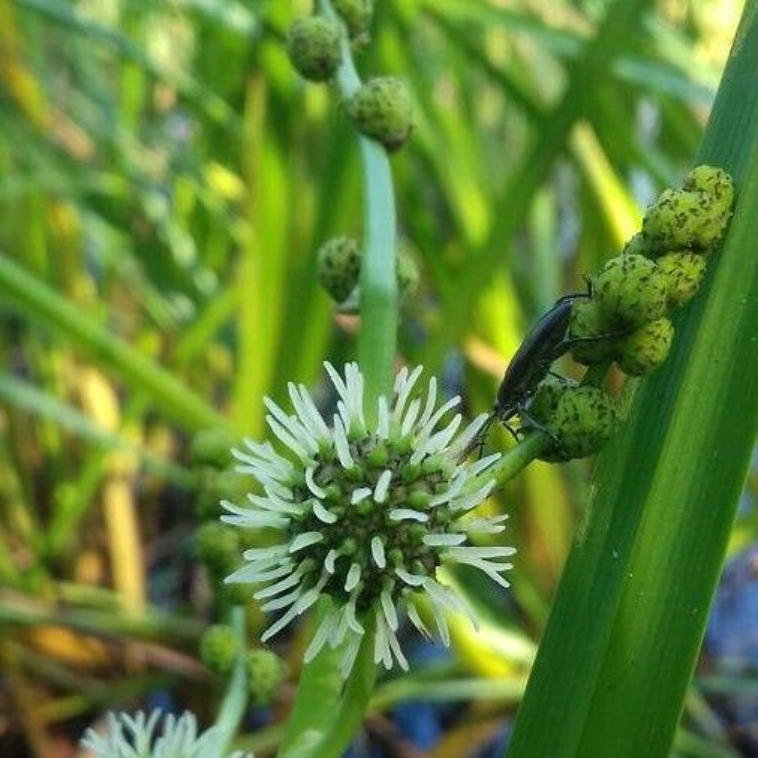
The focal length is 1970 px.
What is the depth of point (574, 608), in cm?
12.1
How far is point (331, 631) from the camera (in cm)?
11.1
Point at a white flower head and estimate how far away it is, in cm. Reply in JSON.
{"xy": [366, 513], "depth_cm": 10.9}
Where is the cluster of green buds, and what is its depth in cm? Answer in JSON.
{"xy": [634, 307], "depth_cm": 11.3}
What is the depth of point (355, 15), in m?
0.143
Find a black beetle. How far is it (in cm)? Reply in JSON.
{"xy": [535, 364], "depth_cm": 11.8}
